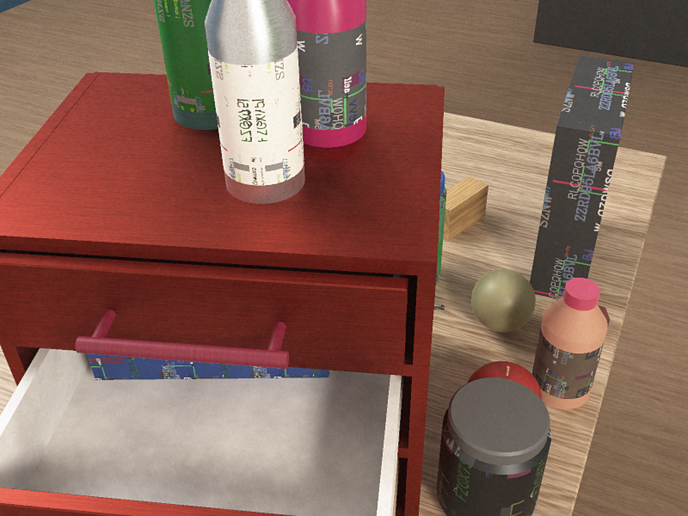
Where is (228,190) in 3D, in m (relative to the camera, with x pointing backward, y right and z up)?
(-0.545, -0.080, 0.047)

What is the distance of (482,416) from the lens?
612mm

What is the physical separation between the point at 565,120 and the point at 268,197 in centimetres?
36.3

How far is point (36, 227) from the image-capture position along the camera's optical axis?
0.516 meters

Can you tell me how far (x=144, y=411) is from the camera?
2.056 ft

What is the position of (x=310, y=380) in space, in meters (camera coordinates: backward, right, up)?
(-0.649, -0.027, -0.101)

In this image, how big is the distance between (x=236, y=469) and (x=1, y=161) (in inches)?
77.81

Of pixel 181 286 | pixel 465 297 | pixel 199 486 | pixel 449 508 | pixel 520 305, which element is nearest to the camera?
pixel 181 286

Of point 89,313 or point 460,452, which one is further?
point 460,452

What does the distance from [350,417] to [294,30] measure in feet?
0.987

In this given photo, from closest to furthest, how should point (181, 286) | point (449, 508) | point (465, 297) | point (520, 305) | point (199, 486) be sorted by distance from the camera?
point (181, 286) → point (199, 486) → point (449, 508) → point (520, 305) → point (465, 297)

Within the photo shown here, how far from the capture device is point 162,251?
50.2 cm

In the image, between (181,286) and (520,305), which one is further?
(520,305)

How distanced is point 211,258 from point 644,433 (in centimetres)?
122.3

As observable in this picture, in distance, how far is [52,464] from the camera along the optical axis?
588 millimetres

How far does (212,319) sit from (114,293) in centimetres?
6.6

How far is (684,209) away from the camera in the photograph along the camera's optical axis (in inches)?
80.19

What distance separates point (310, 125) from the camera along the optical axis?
0.580m

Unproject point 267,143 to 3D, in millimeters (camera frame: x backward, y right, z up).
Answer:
(-504, -49, 74)

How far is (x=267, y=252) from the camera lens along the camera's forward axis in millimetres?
492

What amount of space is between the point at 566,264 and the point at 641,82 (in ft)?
6.527

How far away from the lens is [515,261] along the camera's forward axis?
932 mm
